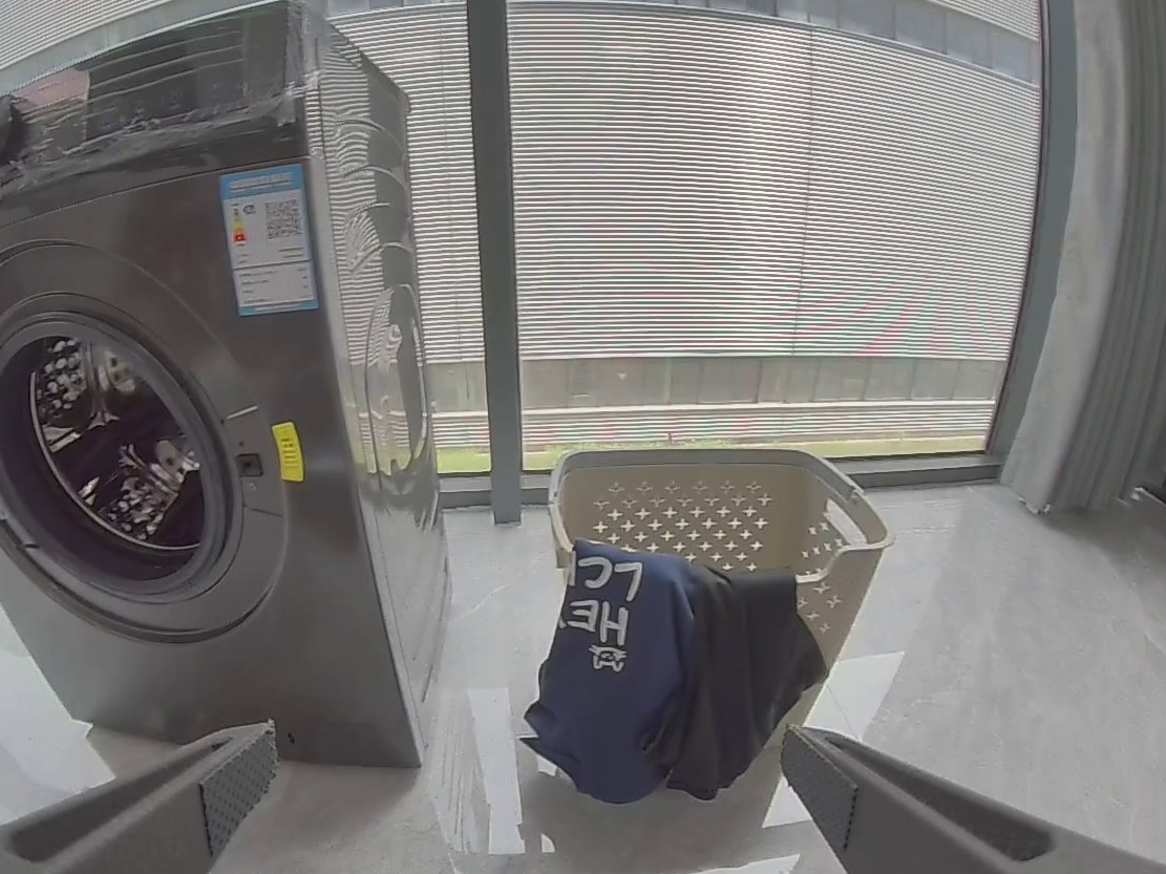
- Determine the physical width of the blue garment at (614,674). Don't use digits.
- fifteen centimetres
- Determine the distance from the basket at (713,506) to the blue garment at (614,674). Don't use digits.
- thirty-four centimetres
